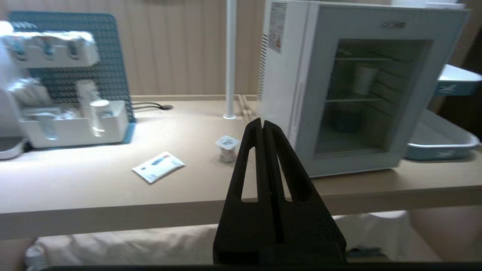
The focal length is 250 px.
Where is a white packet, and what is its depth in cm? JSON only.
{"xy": [154, 168], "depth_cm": 73.1}
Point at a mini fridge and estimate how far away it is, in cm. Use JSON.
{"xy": [375, 57], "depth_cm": 75.0}
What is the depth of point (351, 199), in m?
0.697
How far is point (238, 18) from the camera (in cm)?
106.2
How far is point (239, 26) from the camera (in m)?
1.077
